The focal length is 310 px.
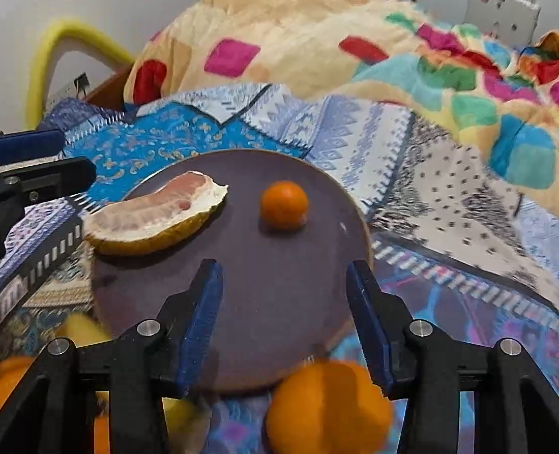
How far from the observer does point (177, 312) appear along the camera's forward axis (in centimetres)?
8.7

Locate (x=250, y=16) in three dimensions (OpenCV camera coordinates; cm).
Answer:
(-5.9, -41.5, 52.2)

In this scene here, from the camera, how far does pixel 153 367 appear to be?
0.067 metres

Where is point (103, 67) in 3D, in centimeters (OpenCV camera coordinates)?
(-78.1, -67.8, 109.2)

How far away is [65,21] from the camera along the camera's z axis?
0.799m

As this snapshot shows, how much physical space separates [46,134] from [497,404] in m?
0.238

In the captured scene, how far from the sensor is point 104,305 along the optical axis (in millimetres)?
179

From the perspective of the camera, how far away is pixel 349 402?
0.403ft

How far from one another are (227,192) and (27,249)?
202mm

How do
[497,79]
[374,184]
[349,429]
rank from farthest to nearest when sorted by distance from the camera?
[497,79], [374,184], [349,429]

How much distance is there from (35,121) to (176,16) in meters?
0.929

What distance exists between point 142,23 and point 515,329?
5.378 feet

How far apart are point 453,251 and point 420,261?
0.029 meters

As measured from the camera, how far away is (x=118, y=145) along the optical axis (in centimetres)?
30.1

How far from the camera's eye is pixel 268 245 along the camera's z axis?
0.224 meters

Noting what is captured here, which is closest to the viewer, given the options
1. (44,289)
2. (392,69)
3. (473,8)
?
(44,289)

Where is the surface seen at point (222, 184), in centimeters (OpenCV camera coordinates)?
(-4.7, -3.4, 25.6)

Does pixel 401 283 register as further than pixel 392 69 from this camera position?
No

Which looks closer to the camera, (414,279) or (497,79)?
(414,279)

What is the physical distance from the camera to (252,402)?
0.163 metres

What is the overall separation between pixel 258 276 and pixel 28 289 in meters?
0.199

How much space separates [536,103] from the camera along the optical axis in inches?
15.45

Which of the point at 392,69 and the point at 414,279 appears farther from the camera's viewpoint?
the point at 392,69
